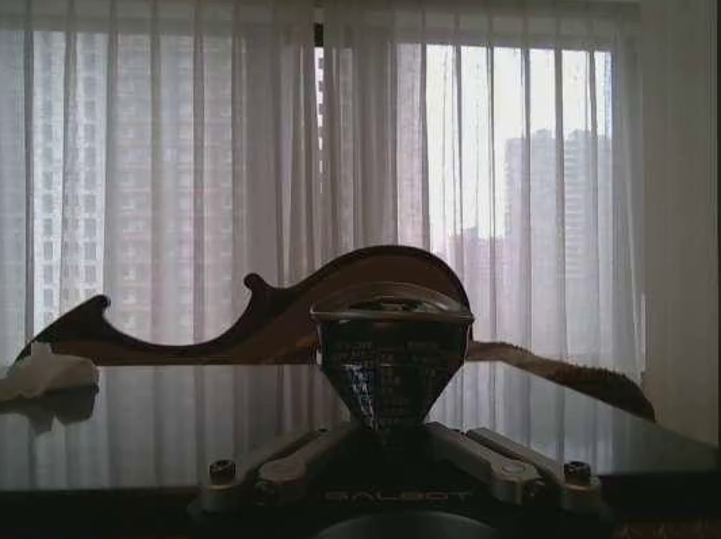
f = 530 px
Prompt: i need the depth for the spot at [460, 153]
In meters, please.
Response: 2.642 m.

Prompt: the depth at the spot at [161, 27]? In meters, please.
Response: 2.515 m.

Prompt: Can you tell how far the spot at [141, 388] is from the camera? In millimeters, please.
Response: 517 mm.

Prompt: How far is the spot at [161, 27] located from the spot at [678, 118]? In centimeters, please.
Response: 225.4 cm.

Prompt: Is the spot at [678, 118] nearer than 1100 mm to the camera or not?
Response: No.

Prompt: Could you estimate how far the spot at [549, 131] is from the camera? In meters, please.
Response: 2.691 m.

